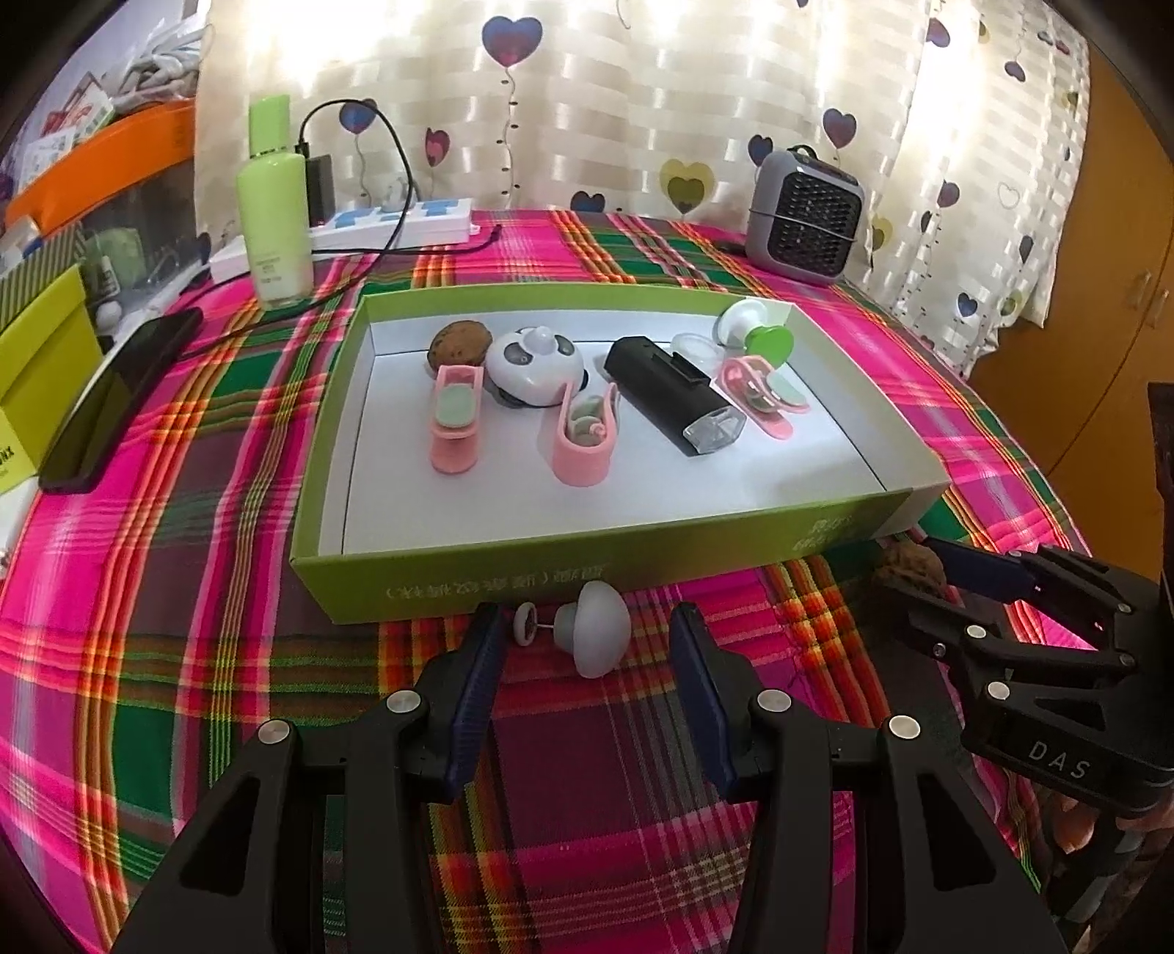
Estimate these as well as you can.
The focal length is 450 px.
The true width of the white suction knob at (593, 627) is 0.02 metres.
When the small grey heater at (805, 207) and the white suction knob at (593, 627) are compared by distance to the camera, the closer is the white suction knob.
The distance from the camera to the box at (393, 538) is 0.14 metres.
